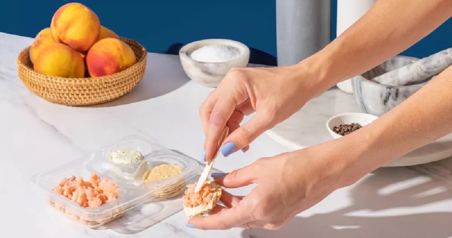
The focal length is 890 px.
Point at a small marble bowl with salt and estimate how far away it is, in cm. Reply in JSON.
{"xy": [212, 59], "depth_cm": 131.8}
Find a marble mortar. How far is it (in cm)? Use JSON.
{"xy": [382, 92], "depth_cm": 112.9}
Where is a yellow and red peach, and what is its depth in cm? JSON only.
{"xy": [59, 61], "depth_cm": 125.6}
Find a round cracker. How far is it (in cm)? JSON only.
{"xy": [162, 172], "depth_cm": 106.3}
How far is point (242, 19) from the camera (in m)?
1.392
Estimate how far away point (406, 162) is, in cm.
107.2
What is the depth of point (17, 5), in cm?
158.6
